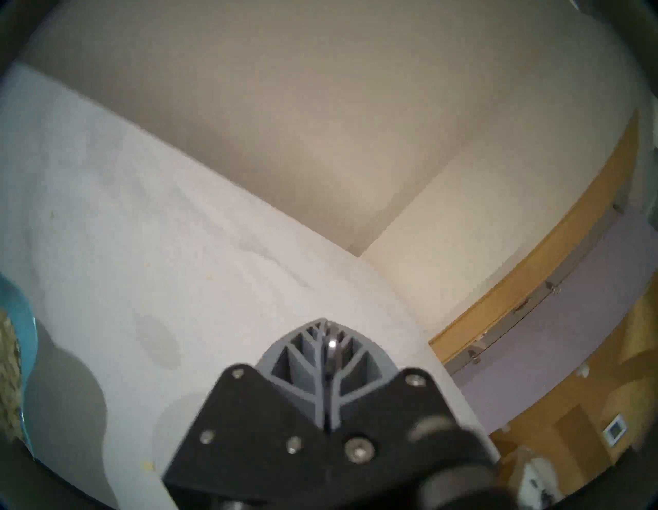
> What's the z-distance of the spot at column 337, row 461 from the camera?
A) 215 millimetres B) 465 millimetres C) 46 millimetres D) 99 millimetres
C
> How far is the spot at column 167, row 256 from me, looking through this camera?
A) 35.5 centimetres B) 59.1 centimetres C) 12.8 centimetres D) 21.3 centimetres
A
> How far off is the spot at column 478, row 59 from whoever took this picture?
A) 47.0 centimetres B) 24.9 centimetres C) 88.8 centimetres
C
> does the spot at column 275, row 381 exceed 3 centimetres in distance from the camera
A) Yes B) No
A
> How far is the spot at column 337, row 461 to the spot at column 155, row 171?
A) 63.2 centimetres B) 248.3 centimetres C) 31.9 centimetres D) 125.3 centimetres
A
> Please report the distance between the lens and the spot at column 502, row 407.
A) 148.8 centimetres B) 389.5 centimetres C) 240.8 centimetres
A
